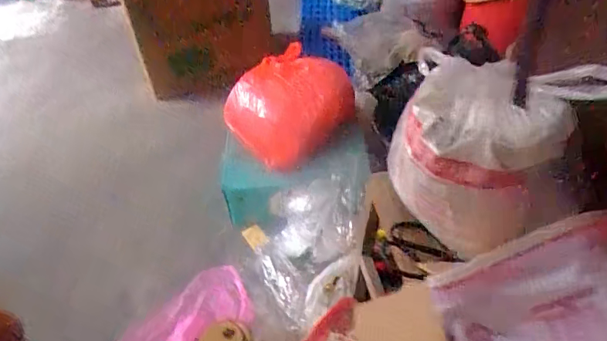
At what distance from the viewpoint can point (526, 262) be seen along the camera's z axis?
0.473 m

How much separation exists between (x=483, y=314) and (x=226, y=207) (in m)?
0.886

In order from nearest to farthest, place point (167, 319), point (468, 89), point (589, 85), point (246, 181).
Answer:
point (589, 85) → point (468, 89) → point (167, 319) → point (246, 181)

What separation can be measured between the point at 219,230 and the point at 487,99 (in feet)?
2.921

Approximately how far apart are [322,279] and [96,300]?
0.560m

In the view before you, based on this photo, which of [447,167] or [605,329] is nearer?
[605,329]

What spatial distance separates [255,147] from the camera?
4.057ft

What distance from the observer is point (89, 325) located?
1108 mm

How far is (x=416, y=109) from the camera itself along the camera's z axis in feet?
2.163

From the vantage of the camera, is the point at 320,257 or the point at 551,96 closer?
the point at 551,96

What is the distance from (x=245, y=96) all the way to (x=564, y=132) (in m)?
0.821

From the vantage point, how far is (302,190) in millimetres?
1187

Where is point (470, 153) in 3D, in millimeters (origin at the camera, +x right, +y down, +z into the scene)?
(217, -22, 611)

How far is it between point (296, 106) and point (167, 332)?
61.0 centimetres

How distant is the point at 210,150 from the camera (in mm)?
1289

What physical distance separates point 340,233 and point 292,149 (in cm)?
24.3

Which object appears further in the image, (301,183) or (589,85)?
(301,183)

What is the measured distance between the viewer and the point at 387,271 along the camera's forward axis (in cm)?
105.7

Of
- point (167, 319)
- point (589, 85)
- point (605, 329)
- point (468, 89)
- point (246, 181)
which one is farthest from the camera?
point (246, 181)

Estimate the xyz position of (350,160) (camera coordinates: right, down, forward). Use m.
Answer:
(0.113, -0.023, 1.121)

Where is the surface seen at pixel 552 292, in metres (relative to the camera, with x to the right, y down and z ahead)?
(0.244, 0.120, 0.460)

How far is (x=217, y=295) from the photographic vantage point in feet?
3.654

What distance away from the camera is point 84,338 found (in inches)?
43.02
